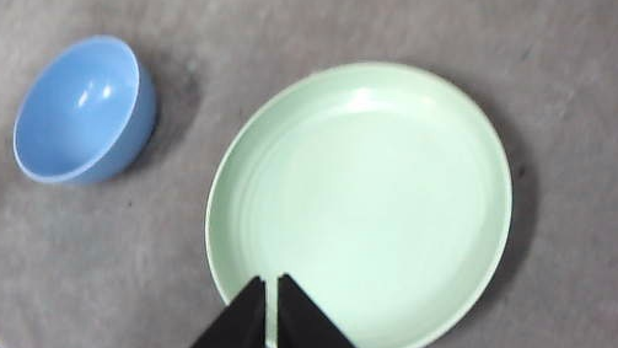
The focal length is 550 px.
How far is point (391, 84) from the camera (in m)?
0.374
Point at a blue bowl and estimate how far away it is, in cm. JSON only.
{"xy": [85, 118], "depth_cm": 52.0}
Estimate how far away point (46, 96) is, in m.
0.511
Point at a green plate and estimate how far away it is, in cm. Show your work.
Position in the image: (361, 186)
Endpoints: (212, 188), (508, 230)
Size in pixels = sqrt((508 - 212)**2 + (230 - 188)**2) = 299 px
Physical size ~ 19.2 cm
Distance from the camera = focal length * physical size / size in pixels = 550 * 19.2 / 299 = 35.3 cm
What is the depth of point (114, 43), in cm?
48.0
